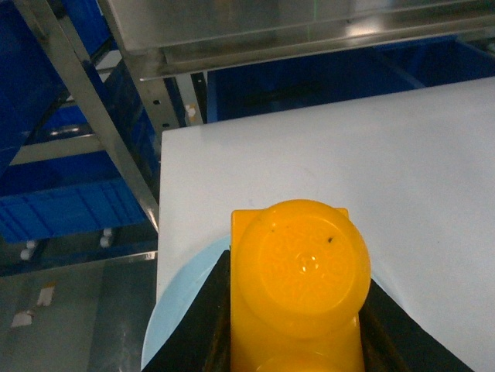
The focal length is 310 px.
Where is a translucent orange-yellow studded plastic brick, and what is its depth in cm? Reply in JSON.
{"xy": [298, 297], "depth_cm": 6.0}
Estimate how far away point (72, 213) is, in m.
0.820
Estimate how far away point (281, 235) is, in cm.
6.6
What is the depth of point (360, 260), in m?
0.065
